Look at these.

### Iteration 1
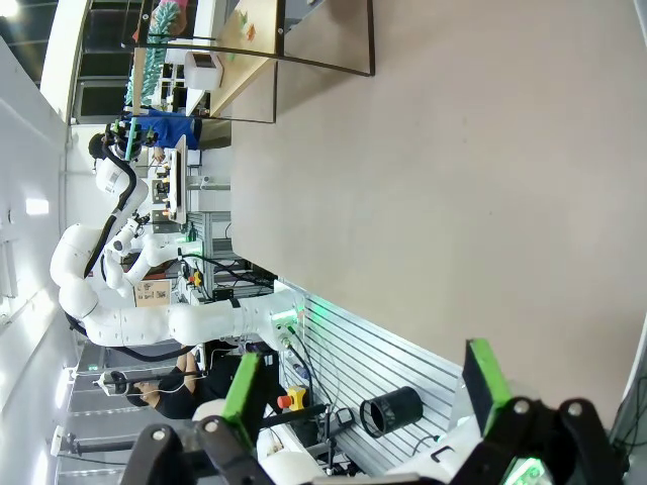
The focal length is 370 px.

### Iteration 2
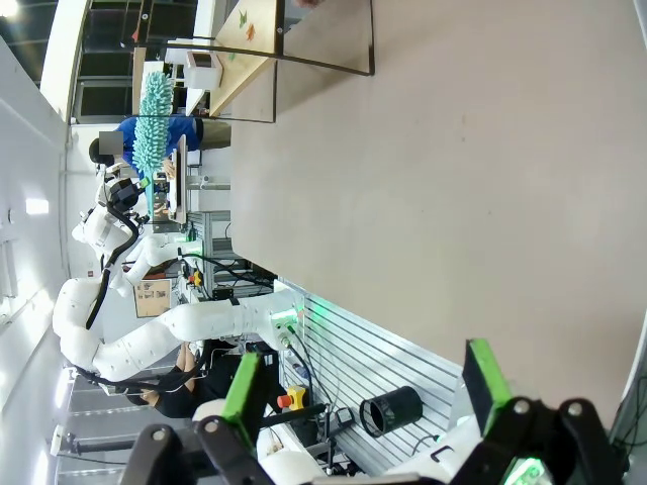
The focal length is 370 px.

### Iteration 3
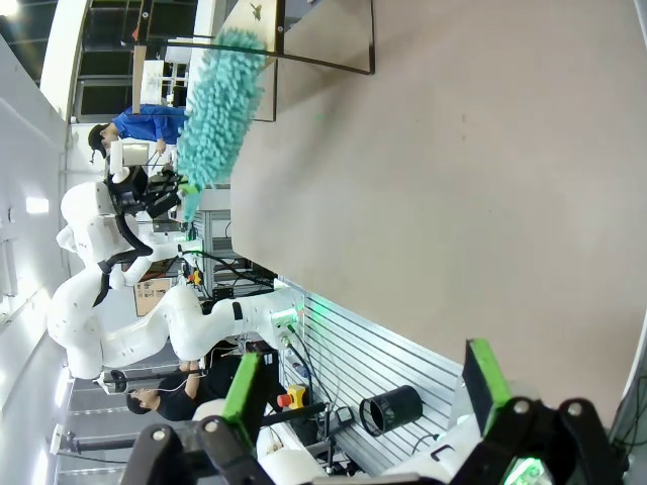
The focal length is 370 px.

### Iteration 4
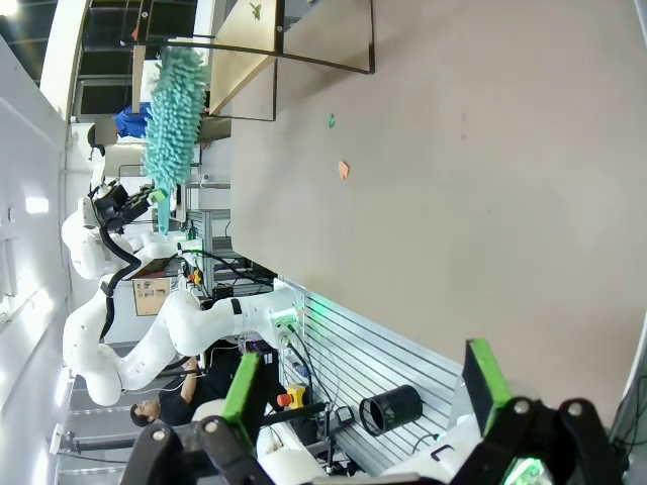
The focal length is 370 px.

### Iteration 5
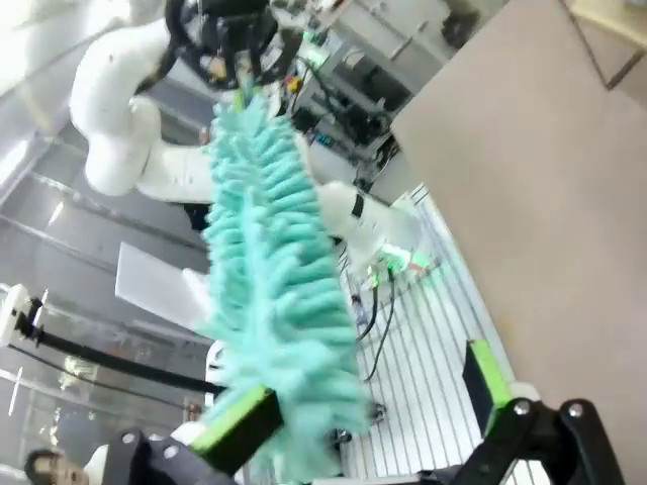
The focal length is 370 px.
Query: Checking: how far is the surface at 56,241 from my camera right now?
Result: Roughly 260 cm
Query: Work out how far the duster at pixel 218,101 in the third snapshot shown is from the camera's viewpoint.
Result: Roughly 45 cm
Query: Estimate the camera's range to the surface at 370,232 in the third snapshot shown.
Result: Roughly 55 cm
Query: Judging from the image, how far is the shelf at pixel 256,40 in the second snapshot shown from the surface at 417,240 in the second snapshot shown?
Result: Roughly 37 cm
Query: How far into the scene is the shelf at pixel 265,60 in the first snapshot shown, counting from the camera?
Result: Roughly 45 cm
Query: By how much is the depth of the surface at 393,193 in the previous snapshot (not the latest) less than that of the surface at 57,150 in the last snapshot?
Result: 253 cm
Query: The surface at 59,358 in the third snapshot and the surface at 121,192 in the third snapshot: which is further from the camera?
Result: The surface at 59,358 in the third snapshot
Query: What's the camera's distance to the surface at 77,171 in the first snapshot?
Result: Roughly 483 cm
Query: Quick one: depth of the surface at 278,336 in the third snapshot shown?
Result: Roughly 108 cm
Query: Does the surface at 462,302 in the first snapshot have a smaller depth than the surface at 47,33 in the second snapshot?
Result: Yes
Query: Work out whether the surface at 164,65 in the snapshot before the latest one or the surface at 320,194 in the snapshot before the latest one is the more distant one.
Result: The surface at 320,194 in the snapshot before the latest one
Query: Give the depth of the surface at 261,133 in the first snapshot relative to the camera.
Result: Roughly 92 cm
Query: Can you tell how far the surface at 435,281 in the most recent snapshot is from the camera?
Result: Roughly 74 cm
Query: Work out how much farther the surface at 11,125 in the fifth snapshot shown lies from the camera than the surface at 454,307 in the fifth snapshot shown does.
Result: Roughly 160 cm
